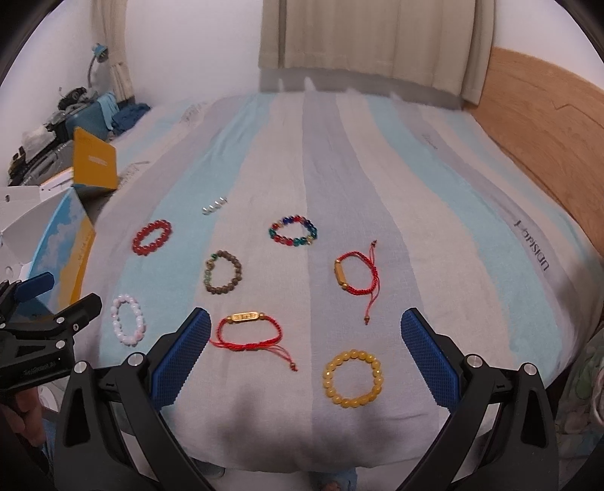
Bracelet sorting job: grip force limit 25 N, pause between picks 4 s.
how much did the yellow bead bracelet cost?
I can't tell its price from the photo.
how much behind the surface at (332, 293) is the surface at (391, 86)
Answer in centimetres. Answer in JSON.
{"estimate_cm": 74.2}
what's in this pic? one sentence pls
Several beaded and red cord bracelets are spread out on a bed with a striped cover, with black gripper fingers with blue pads in the foreground.
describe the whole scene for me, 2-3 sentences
A bed with a blue, grey and beige striped cover fills most of the view, with bracelets in red, white, yellow, green and mixed colours laid out on it. Black gripper parts with blue pads reach in from the bottom and left. Behind the bed are beige curtains and a white wall, with a wooden panel on the right and boxes and other clutter on the left.
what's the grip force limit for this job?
The grip force limit is 25 N.
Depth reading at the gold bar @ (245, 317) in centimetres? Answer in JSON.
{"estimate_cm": 24.6}
